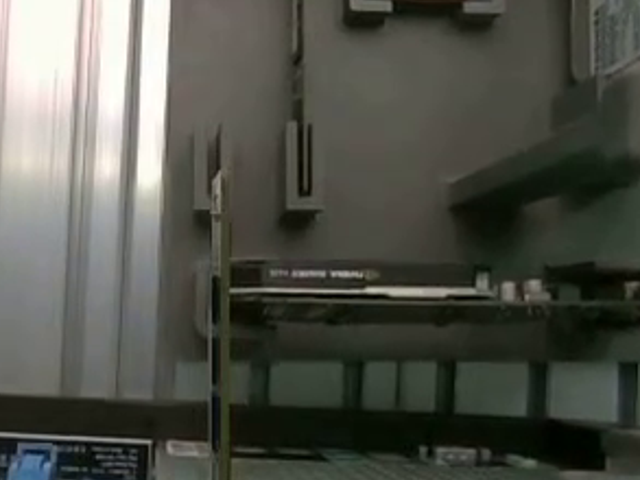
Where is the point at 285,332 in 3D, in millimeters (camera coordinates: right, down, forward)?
(-15, 39, 359)

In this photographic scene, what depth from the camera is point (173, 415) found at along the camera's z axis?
13.30 inches

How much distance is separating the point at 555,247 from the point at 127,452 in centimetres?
19.8

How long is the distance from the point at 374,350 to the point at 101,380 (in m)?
0.12

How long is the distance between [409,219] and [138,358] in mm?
127

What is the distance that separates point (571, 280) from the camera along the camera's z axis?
0.36m

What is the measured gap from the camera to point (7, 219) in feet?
1.14

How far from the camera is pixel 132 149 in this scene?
360 mm

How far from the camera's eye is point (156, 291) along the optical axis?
1.166 feet

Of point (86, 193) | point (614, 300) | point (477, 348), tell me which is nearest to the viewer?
point (614, 300)

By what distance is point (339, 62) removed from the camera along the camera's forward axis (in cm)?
37.2

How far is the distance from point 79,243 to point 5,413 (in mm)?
77

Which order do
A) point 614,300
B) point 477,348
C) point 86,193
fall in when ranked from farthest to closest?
point 477,348, point 86,193, point 614,300

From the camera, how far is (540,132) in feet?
1.27

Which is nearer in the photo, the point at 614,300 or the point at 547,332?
the point at 614,300

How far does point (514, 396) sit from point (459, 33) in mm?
156

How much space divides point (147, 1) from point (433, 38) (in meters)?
0.12

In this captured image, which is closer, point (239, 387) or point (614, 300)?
point (614, 300)

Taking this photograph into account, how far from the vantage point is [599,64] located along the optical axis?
36.2 cm

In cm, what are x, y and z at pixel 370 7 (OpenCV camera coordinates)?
(1.9, -9.5, 36.8)

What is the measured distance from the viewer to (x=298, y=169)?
351mm

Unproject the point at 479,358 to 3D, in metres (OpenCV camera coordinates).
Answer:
(0.066, 0.051, 0.379)
